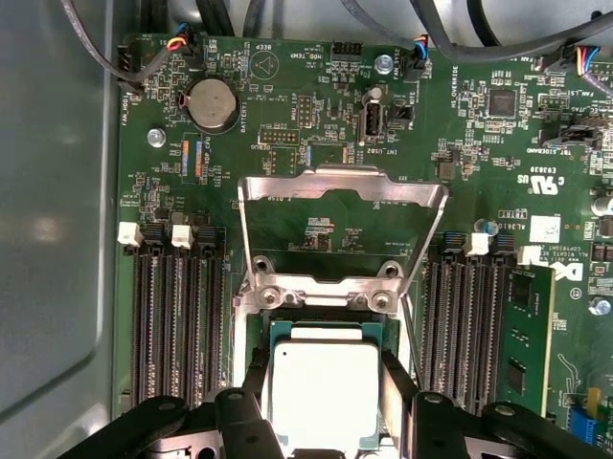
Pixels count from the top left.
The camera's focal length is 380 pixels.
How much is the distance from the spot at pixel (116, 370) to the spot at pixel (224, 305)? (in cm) A straight line from the spot at pixel (116, 370) to the spot at pixel (224, 305) would be 5.5 cm long.
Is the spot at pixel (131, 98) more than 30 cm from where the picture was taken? no
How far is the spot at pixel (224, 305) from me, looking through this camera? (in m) The depth of the spot at pixel (224, 305) is 0.163 m.
